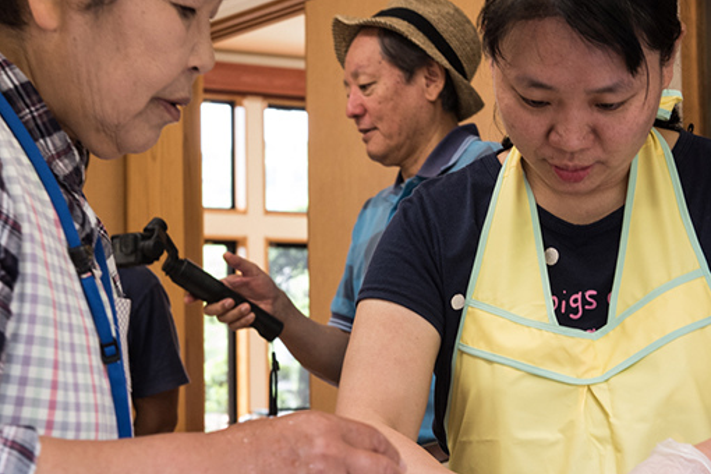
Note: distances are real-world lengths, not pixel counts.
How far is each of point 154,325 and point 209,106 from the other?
6.83 metres

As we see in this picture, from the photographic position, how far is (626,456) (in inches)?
57.8

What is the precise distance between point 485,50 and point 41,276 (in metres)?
0.75

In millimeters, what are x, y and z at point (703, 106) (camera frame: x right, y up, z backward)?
(820, 307, -3092)

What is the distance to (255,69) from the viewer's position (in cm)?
996

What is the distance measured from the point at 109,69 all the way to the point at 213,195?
9.22 m

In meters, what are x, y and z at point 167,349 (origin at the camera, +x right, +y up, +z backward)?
(-0.50, -0.30, -3.43)

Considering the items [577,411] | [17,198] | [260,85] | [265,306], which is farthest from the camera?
[260,85]

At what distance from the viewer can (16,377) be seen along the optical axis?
0.93 m

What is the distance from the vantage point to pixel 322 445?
93cm

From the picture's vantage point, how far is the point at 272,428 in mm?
926

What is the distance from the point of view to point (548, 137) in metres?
1.50

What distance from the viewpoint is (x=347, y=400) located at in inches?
59.7

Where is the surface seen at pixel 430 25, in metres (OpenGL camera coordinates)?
(0.16, 0.47, -2.86)

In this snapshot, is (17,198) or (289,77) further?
(289,77)

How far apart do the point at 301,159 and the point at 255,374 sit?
1815mm

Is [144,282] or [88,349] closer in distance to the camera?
[88,349]

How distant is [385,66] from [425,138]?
184 millimetres

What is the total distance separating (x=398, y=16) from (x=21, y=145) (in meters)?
1.97

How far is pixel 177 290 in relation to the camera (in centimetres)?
484

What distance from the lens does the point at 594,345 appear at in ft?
4.92

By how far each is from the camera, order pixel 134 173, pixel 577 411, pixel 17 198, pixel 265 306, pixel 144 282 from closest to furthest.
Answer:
1. pixel 17 198
2. pixel 577 411
3. pixel 265 306
4. pixel 144 282
5. pixel 134 173

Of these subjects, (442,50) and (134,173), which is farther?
(134,173)
